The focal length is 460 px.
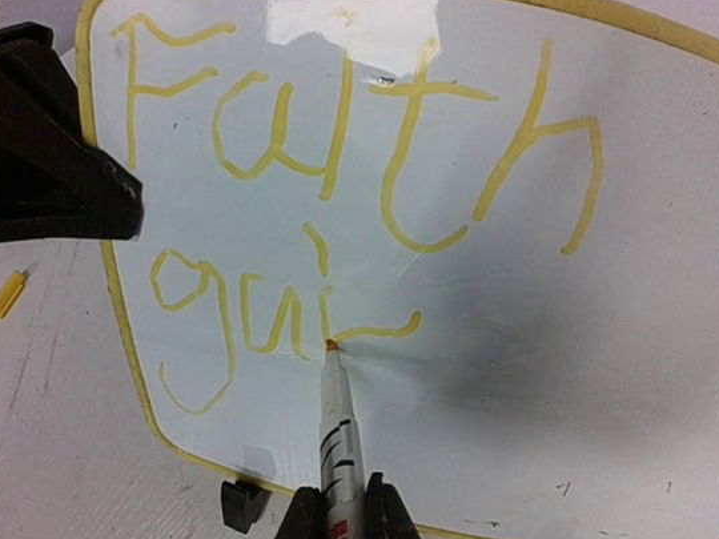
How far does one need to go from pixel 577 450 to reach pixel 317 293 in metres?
0.113

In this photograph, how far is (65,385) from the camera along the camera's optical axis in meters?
0.247

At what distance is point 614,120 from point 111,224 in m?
0.153

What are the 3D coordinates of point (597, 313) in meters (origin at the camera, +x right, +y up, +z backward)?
(0.070, -0.013, -0.122)

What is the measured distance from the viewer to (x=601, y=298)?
0.120 meters

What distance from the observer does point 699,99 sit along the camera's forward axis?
86 millimetres

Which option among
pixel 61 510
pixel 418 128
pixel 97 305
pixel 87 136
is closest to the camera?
pixel 418 128

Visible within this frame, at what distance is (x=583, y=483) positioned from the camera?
15.8 cm

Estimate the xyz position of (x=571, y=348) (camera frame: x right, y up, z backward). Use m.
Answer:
(0.066, -0.024, -0.130)

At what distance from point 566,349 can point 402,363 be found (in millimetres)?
53

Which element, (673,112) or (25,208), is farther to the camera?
(25,208)

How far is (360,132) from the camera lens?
114mm

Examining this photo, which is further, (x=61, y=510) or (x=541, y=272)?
(x=61, y=510)

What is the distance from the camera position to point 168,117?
0.404ft

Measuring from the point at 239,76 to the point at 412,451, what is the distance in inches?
5.70

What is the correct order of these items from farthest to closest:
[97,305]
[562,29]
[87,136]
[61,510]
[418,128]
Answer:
[97,305] → [61,510] → [87,136] → [418,128] → [562,29]

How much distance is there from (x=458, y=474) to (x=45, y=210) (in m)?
0.185

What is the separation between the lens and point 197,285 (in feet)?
0.502

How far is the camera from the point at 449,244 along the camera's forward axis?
4.87 inches

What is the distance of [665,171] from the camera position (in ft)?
0.321

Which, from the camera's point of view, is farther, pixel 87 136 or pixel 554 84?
pixel 87 136

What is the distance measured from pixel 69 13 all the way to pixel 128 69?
0.535m

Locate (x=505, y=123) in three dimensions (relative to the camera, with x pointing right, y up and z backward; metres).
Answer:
(0.035, 0.035, -0.104)
